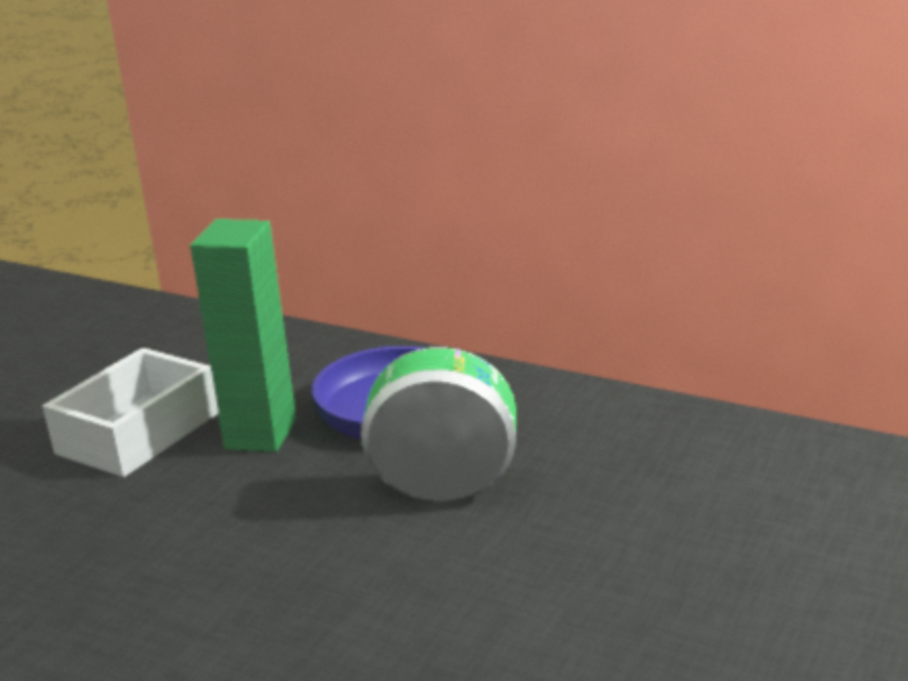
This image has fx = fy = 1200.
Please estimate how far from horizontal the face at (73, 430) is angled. 90°
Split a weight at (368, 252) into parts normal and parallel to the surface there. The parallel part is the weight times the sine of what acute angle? 90°
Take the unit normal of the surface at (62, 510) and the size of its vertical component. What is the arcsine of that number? 90°
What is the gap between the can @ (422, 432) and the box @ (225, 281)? 6.8 cm
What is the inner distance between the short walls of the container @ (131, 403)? 7.6 cm
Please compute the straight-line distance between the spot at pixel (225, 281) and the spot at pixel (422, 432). 14.2 cm
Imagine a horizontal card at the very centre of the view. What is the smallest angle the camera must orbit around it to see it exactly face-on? 63°
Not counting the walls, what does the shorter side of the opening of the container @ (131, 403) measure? 4.9 cm
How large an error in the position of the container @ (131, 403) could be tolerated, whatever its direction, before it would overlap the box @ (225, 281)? 2.0 cm
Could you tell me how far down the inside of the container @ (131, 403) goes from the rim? 3.0 cm
